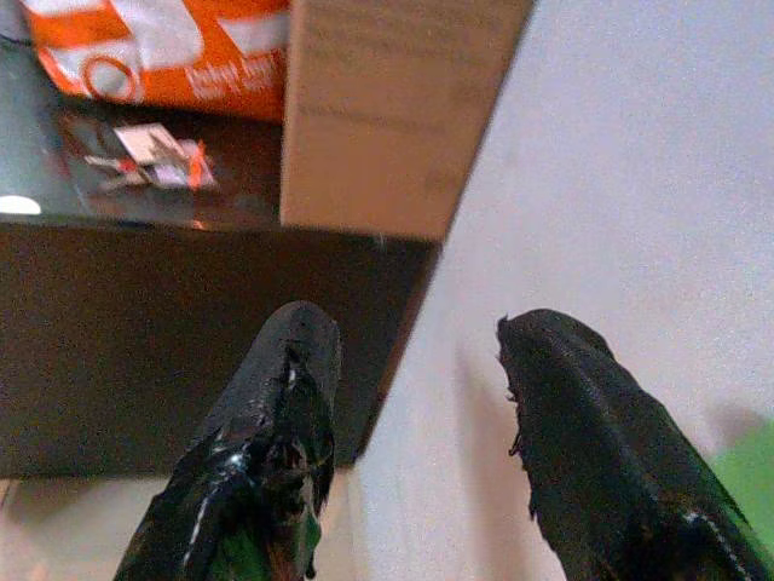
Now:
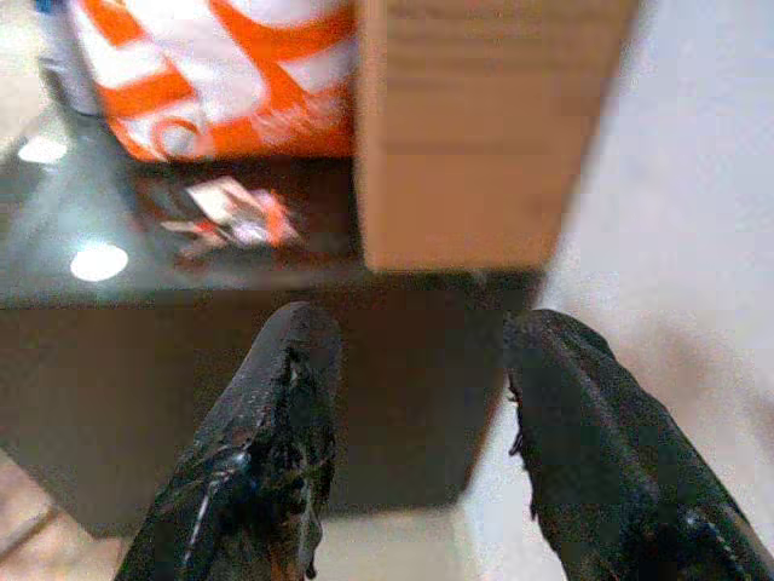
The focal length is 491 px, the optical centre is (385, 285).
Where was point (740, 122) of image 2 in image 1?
[579, 122]
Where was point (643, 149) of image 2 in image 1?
[519, 140]
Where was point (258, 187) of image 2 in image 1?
[185, 136]
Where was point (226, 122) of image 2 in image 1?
[160, 70]
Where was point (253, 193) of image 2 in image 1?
[179, 141]
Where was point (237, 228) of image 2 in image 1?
[160, 170]
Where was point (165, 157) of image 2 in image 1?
[93, 95]
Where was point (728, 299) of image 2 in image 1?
[559, 263]
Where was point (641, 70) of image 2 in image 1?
[524, 73]
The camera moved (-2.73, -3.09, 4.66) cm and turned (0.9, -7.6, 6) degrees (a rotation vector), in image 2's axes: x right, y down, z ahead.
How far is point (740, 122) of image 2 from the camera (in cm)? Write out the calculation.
Same point in image 1: (579, 122)
Lens distortion: small
Corrected for the turn = (579, 122) rotated by (-0.9, 7.6, -6) degrees = (638, 97)
Parallax in x = 638 - 740 = -102 px
Pixels from centre = 638 - 385 = 253 px
Depth = (focal length * move right - pixels from centre * move ahead) / parallax = (491 * (-2.73) - 253 * 4.66) / (-102) = (-1340.43 - 1178.98) / (-102) = -2519.41 / (-102) = 24.7 cm
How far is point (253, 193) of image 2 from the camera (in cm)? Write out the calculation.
Same point in image 1: (179, 141)
Lens distortion: small
Corrected for the turn = (179, 141) rotated by (-0.9, 7.6, -6) degrees = (240, 174)
Parallax in y = 174 - 193 = -19 px
Pixels from centre = 174 - 285 = -111 px
Depth = (focal length * move down - pixels from centre * move ahead) / parallax = (491 * (-3.09) - (-111) * 4.66) / (-19) = (-1517.19 - (-517.26)) / (-19) = -999.93 / (-19) = 52.6 cm
